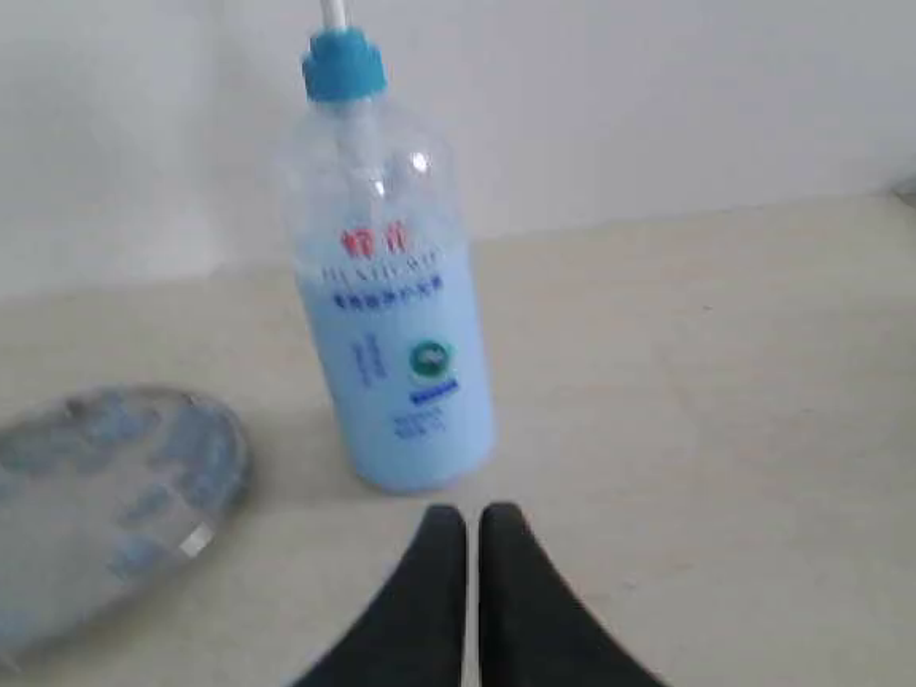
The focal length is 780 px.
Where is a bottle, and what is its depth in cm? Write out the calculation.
Position in the image: (392, 326)
Opposite edges: (293, 257), (463, 232)
Size in the image = √((463 − 293)² + (257 − 232)²) = 172 px
Actual size ≈ 8.0 cm
Distance = focal length × actual size ÷ size in the image = 780 × 8.0 ÷ 172 = 36.3 cm
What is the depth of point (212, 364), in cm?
59.0
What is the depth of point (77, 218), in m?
0.670
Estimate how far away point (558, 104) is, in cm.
63.6
